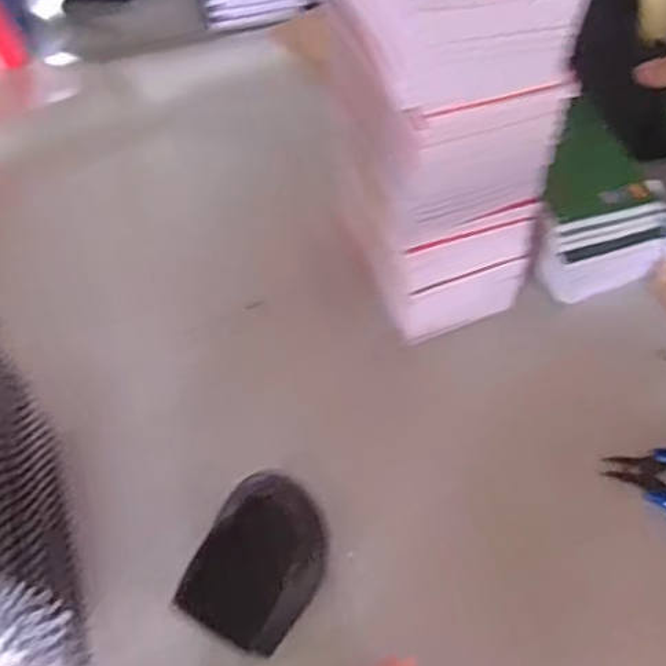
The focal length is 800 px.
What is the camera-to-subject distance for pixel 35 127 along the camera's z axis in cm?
65.8

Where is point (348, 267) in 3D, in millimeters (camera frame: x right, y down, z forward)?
(12, -47, 570)

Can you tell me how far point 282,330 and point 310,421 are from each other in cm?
6.8

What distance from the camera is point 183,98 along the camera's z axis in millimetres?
678

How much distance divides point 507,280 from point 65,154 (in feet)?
1.187

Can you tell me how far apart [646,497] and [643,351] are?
101 mm

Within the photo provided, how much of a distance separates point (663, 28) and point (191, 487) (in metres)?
0.492

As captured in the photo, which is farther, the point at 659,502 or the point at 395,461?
the point at 395,461

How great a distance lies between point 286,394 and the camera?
52.3 centimetres

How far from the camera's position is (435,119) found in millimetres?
382

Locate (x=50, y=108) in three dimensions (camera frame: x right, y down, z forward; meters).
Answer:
(-0.230, -0.185, 0.669)

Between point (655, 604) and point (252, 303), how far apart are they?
318 millimetres

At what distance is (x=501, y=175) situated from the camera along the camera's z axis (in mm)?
427

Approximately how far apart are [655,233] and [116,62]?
0.472 m

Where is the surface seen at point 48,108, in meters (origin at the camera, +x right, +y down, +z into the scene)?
(-0.232, -0.186, 0.670)

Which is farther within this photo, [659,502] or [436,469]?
[436,469]

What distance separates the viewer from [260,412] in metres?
0.517

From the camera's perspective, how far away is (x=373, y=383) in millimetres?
527

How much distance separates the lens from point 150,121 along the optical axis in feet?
2.182

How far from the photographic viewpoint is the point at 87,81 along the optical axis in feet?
2.262
